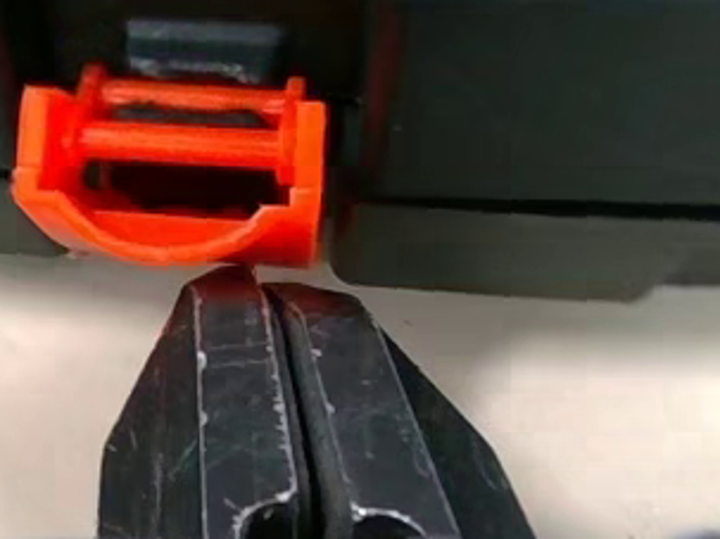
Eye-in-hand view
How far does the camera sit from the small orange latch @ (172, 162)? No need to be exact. The camera is 8 cm from the small orange latch @ (172, 162).
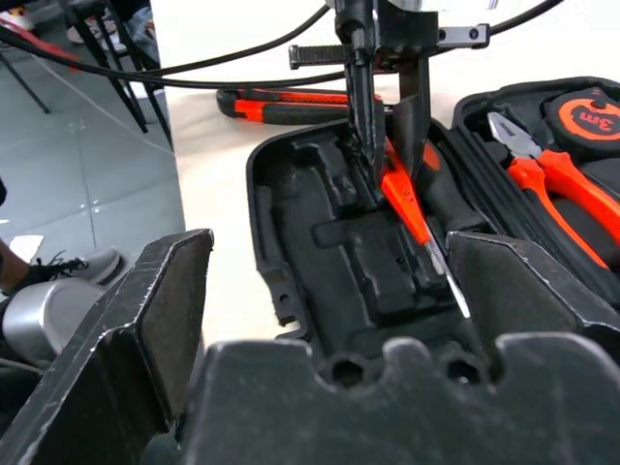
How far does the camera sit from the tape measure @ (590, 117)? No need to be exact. The camera is 26 cm from the tape measure @ (590, 117).
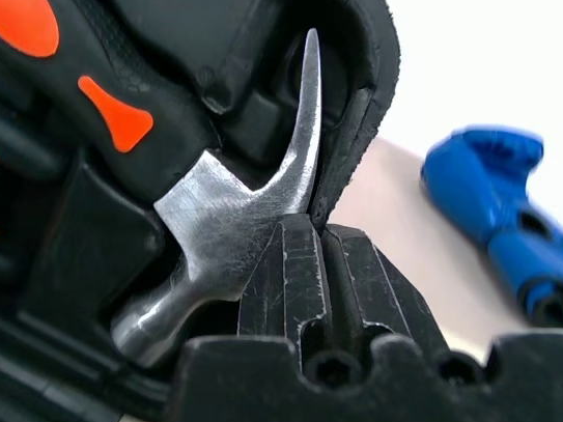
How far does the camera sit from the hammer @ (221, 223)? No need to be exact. The camera is 12 cm from the hammer @ (221, 223).
